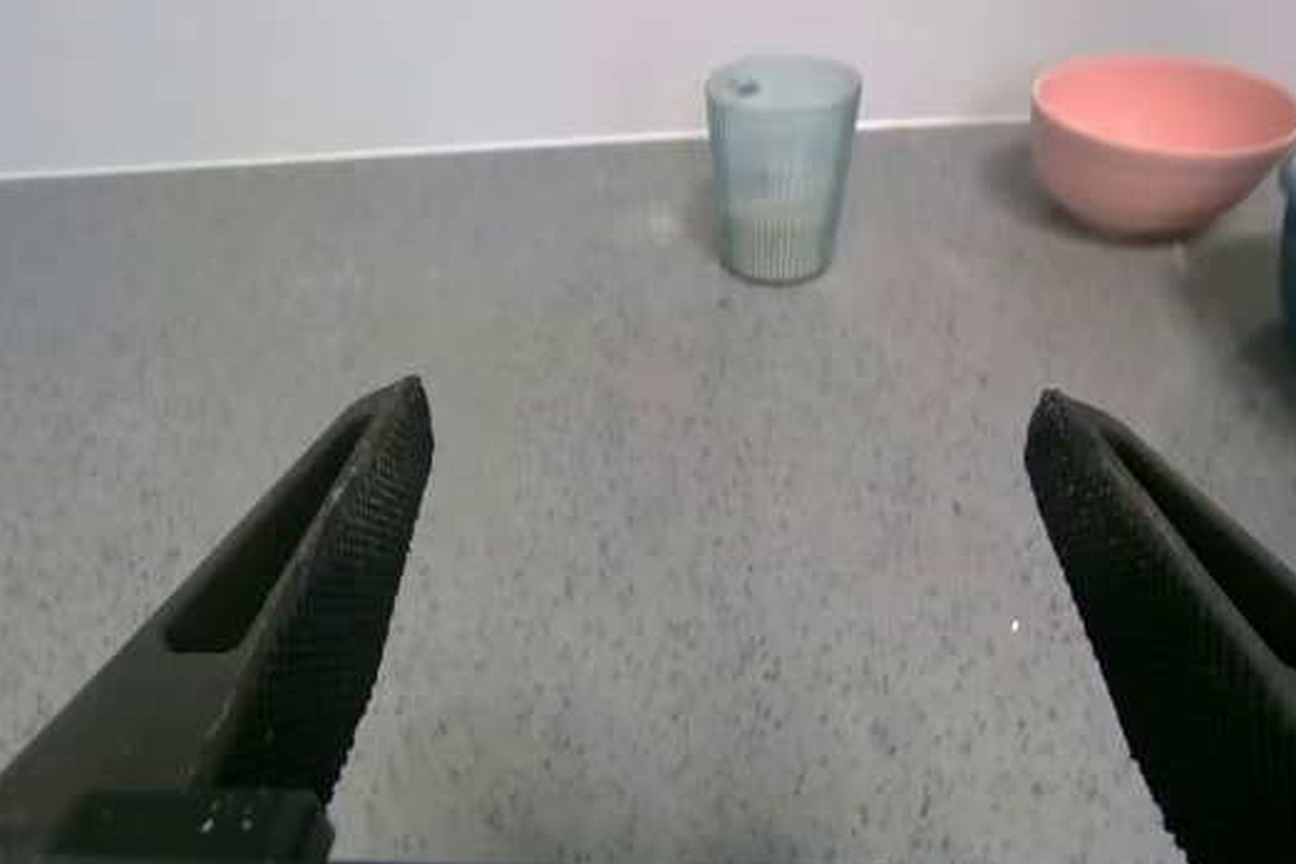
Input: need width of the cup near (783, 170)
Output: 7.4 cm
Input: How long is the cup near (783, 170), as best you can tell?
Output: 13.5 cm
